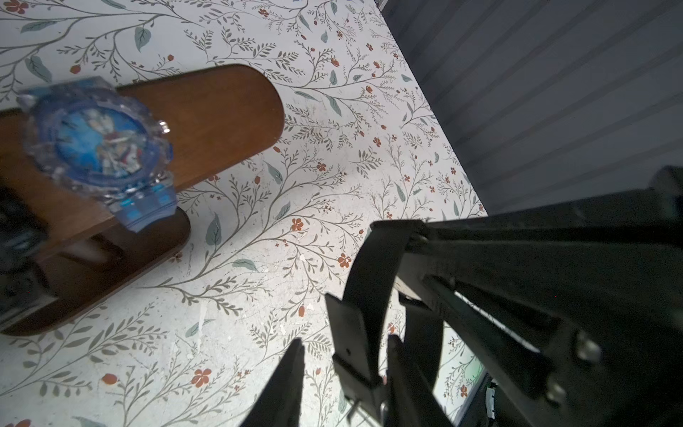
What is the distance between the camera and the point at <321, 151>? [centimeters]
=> 34.5 cm.
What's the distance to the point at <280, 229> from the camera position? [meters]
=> 0.280 m.
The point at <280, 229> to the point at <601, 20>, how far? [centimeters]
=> 55.8 cm.
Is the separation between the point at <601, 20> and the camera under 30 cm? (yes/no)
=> No.
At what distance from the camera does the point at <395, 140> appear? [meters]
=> 0.435 m.
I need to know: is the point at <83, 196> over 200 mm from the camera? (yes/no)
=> No.
